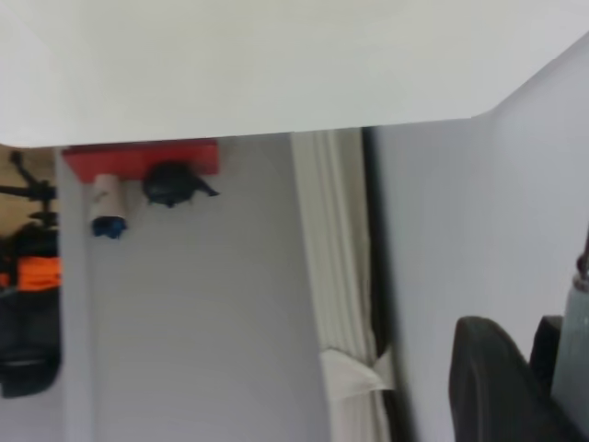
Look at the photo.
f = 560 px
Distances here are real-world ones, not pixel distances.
the spot at pixel (268, 316) to the spot at pixel (267, 147) straight line:
0.5 m
camera range to the spot at pixel (570, 331):
0.1 m
farther one between the spot at pixel (314, 148) and the spot at pixel (267, 147):
The spot at pixel (267, 147)
the spot at pixel (419, 192) or the spot at pixel (268, 316) farther away:
The spot at pixel (268, 316)
the spot at pixel (88, 22) or the spot at pixel (36, 168) in front:
The spot at pixel (88, 22)
the spot at pixel (419, 192) to the spot at pixel (570, 331) straight line:
1.0 m
